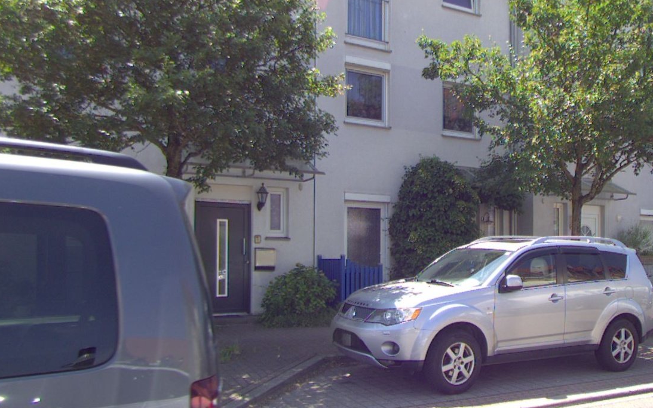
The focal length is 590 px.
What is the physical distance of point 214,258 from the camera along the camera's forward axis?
359cm

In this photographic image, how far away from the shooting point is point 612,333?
7127 millimetres

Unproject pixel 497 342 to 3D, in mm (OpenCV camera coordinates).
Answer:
(1903, 1479, 6292)

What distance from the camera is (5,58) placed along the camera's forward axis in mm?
6993

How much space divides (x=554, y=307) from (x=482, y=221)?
7095 millimetres

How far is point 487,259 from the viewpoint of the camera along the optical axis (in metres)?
8.16

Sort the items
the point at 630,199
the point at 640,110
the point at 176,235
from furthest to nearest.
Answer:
the point at 630,199
the point at 640,110
the point at 176,235

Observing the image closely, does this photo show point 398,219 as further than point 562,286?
Yes

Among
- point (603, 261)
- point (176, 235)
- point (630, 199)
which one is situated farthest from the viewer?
point (630, 199)

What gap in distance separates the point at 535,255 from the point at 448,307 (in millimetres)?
1844

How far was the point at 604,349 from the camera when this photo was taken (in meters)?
7.12

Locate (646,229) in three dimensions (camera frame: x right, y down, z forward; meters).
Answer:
(8.18, 0.60, 14.11)

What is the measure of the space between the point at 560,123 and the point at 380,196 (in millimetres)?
4412

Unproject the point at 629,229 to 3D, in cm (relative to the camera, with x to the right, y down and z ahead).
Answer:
(780, 60, 1425)

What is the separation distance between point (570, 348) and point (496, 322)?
1.41m

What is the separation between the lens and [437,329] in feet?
20.1

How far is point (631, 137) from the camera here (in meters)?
9.54

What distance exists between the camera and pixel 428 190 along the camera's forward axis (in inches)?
463

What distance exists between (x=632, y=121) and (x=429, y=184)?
14.2 ft

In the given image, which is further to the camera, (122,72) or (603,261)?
(603,261)

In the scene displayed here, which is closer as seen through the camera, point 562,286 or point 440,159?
point 562,286

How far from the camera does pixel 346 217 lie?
41.0ft

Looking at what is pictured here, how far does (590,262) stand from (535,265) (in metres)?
0.82
